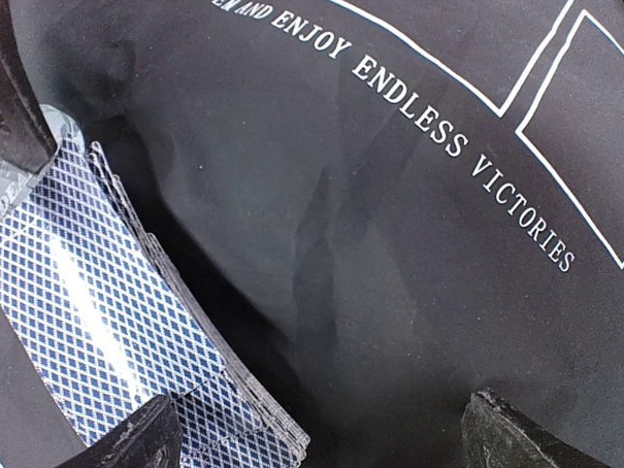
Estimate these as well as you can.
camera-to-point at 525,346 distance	96 millimeters
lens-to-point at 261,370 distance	102 millimeters
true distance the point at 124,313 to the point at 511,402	125 millimeters
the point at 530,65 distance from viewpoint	102 millimeters
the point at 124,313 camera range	90 millimeters
